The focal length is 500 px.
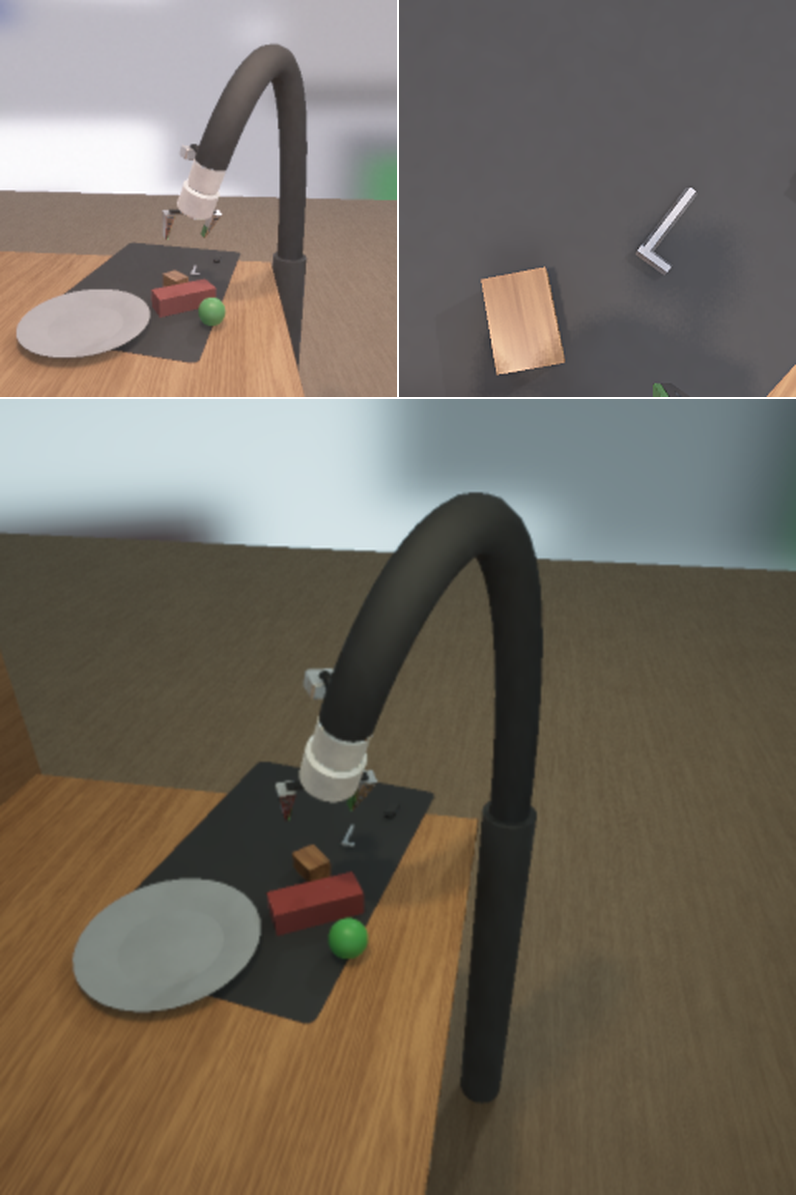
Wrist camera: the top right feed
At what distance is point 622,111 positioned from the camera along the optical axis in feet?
1.074

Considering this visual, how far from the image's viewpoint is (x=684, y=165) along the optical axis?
319mm

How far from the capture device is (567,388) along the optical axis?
27.9 cm

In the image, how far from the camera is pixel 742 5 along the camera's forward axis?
35.1 centimetres

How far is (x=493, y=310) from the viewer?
0.854 ft
